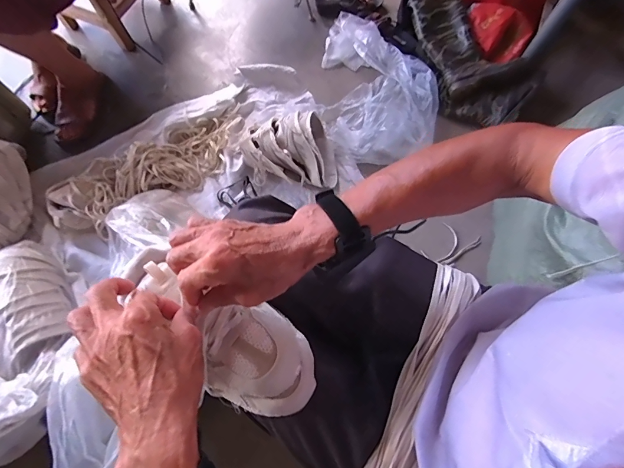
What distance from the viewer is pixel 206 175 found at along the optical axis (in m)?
1.05

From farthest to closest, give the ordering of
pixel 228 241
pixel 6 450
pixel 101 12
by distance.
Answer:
1. pixel 101 12
2. pixel 6 450
3. pixel 228 241

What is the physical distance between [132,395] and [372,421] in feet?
0.85

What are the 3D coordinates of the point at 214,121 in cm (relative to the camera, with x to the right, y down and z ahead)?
(-29.4, -34.2, 108.6)

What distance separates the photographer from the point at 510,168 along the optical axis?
12.47 inches

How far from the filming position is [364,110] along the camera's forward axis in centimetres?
110.1

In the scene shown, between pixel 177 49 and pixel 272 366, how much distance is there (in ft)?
4.20

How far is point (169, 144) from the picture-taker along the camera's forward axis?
3.482 feet

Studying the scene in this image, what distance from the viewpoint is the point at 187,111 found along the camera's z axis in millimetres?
1112

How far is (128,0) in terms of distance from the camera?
1.08m

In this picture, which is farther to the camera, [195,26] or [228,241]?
[195,26]

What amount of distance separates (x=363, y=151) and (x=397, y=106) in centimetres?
19.9

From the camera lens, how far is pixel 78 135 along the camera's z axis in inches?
42.94

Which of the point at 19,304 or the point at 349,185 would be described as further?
the point at 349,185

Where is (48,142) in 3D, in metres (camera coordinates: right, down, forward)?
(-0.802, -0.279, 1.092)

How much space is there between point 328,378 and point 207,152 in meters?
0.84

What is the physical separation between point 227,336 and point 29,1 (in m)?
1.03

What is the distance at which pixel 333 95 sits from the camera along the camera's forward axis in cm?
123.5

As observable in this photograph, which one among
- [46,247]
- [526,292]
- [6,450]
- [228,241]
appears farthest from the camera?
[46,247]

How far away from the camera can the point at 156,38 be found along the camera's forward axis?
1.28m

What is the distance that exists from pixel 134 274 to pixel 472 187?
361 millimetres

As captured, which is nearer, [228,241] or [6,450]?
[228,241]

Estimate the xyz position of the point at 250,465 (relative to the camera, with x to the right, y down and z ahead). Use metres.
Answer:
(-0.138, 0.517, 0.800)
